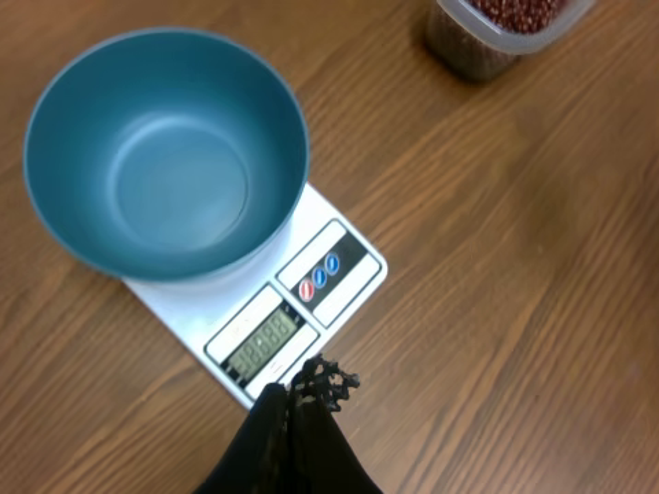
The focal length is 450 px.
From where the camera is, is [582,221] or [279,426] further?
[582,221]

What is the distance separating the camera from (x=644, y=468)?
36.0cm

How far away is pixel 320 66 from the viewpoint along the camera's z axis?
41.5 cm

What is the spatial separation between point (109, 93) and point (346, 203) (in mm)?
197

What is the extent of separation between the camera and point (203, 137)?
329 millimetres

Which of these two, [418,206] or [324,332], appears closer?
[324,332]

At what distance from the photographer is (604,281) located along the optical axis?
0.401 meters

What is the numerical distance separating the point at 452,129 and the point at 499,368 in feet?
0.698

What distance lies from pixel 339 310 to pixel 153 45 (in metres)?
0.223

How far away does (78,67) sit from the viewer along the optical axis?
26.2cm

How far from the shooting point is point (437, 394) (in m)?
0.348

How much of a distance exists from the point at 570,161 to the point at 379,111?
0.605 ft

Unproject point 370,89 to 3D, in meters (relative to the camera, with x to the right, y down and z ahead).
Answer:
(0.037, -0.145, 0.416)

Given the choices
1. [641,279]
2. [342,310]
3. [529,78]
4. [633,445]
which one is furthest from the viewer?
[529,78]

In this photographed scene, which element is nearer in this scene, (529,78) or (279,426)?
(279,426)

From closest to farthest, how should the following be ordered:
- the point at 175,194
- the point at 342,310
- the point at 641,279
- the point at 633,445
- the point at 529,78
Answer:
the point at 175,194, the point at 342,310, the point at 633,445, the point at 641,279, the point at 529,78

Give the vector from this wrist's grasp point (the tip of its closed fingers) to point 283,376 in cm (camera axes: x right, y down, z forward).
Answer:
(-2.5, 5.9, 22.2)

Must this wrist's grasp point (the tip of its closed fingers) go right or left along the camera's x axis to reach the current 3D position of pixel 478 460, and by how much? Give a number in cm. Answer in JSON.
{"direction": "right", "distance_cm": 11.9}

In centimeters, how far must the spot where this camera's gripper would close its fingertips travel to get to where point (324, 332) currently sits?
23.8

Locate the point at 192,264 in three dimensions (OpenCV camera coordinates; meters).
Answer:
(-0.091, 0.011, 0.292)

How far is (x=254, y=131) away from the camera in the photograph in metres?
0.322

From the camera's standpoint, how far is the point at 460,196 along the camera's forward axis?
15.77 inches

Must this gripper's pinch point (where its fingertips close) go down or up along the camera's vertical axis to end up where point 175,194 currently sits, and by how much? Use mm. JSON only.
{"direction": "up", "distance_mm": 72}

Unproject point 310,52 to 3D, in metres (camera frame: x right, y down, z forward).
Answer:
(-0.018, -0.182, 0.417)

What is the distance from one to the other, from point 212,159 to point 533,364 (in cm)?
29.9

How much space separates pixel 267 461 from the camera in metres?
0.063

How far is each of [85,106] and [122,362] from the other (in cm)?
18.0
